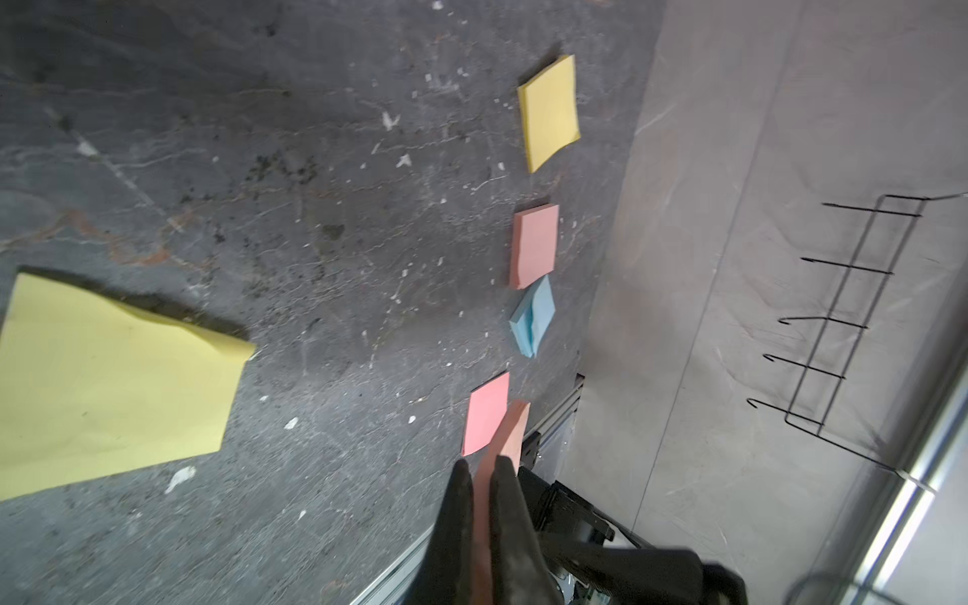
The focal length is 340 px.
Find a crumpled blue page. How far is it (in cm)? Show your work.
Pixel: (533, 316)
Edge pixels: (518, 347), (548, 278)
Apparent span = √((548 − 518)² + (347 − 278)²) = 75 px
Actual span ≈ 9.0 cm
Distance from the camera = focal length × actual span / apparent span = 340 × 9.0 / 75 = 40.8 cm
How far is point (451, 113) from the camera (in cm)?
23.8
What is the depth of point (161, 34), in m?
0.12
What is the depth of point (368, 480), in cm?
27.0
